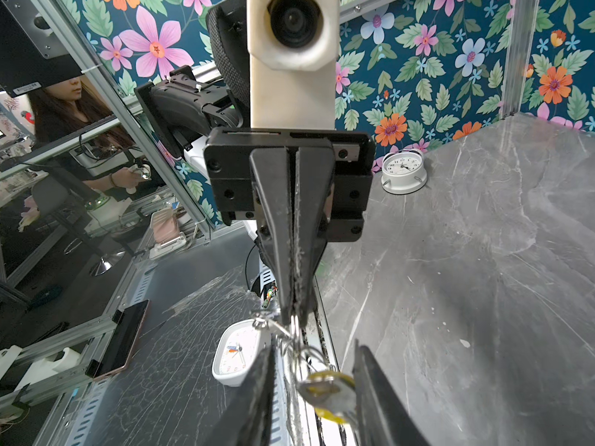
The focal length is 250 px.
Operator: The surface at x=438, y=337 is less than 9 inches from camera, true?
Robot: no
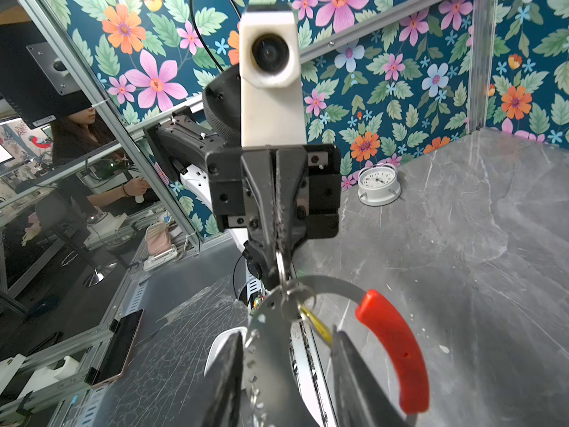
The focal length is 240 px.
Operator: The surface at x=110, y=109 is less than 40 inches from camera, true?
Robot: yes
